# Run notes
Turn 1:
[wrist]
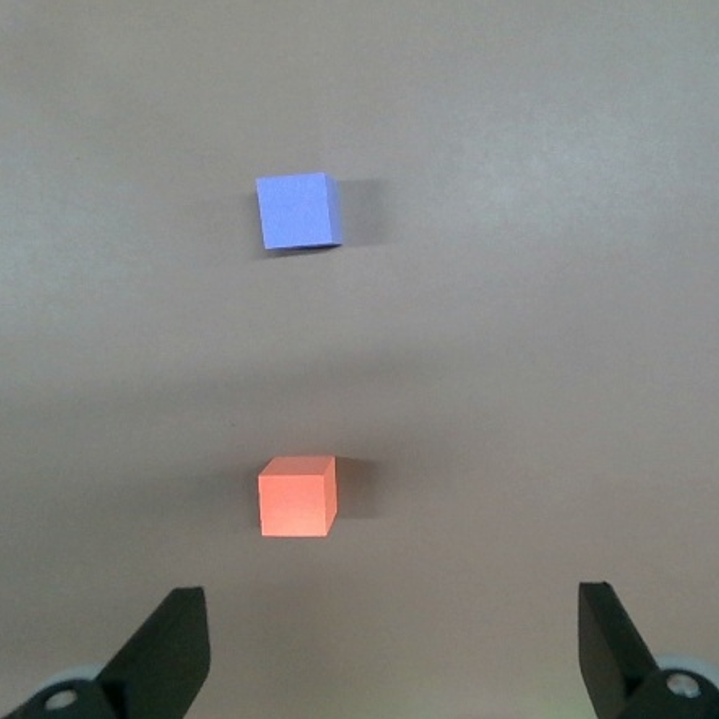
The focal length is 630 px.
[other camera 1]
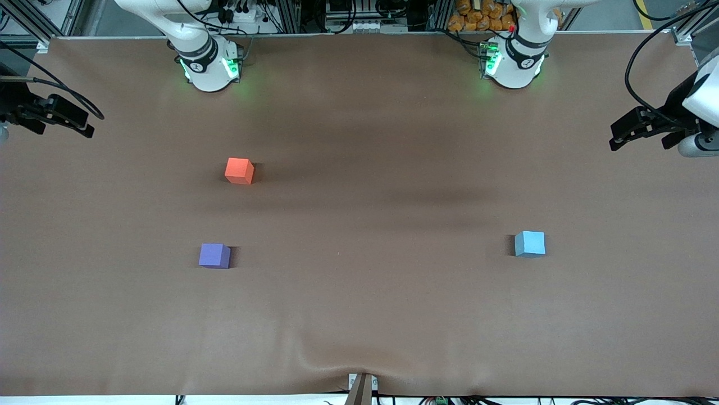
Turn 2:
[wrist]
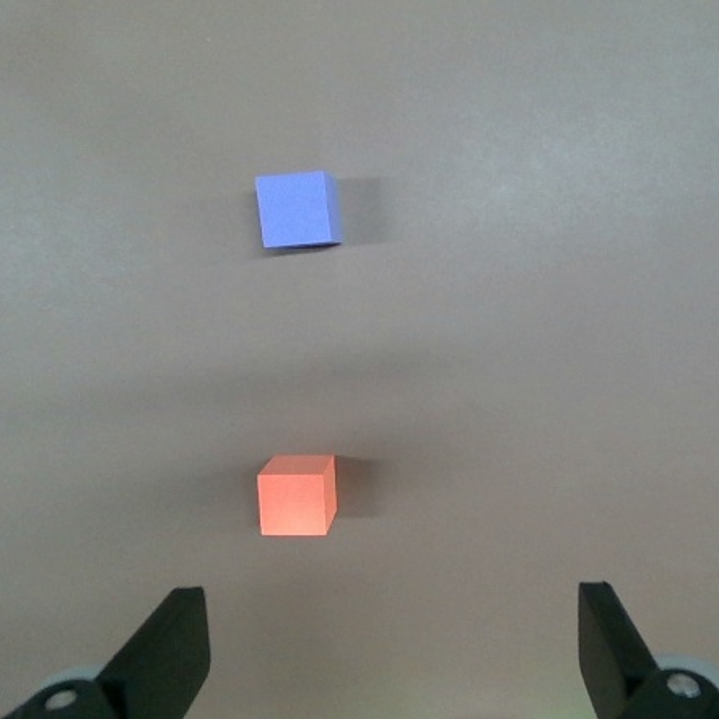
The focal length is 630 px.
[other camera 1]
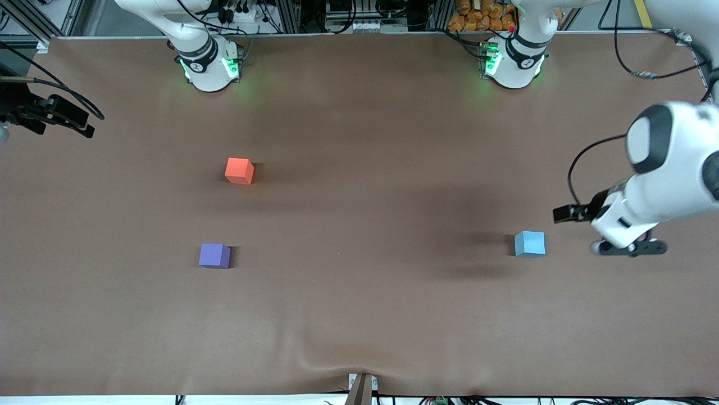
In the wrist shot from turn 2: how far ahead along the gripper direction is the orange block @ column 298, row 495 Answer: approximately 41.0 cm
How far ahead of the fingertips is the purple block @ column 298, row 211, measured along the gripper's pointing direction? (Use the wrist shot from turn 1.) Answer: approximately 39.2 cm
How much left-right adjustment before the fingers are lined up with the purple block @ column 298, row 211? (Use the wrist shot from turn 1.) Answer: 10.2 cm left
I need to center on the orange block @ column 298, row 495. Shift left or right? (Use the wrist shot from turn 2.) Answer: left
